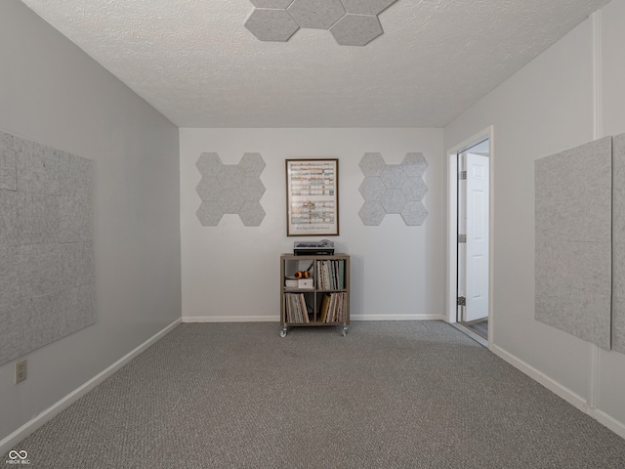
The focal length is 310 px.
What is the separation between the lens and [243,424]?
1724 millimetres

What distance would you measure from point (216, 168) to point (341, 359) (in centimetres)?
249

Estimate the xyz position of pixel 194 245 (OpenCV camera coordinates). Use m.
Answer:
(-1.38, 0.13, 3.67)

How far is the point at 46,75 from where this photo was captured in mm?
1784

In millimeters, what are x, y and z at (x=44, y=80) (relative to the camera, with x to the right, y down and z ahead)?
(-1522, -873, 1771)

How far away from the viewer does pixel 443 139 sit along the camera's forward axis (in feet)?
12.1

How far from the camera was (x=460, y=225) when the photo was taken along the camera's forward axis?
356cm

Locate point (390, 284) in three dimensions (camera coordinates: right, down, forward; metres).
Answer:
(0.92, 0.60, 3.70)

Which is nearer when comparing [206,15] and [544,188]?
[206,15]

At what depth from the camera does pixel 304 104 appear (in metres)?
2.97

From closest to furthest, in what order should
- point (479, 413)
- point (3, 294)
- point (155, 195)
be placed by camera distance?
point (3, 294) < point (479, 413) < point (155, 195)

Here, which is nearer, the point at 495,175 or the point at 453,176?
the point at 495,175

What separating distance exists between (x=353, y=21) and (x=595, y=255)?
1.87 metres

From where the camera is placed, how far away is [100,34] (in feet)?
6.18

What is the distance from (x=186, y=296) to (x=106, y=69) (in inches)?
93.8

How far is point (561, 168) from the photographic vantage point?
1.93 meters

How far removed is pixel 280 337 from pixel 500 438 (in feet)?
6.66

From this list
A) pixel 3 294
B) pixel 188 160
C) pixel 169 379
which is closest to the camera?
pixel 3 294

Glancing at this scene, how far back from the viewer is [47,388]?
178 centimetres

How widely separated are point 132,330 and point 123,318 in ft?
0.59

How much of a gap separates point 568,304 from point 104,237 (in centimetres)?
313

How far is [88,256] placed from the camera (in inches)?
82.9
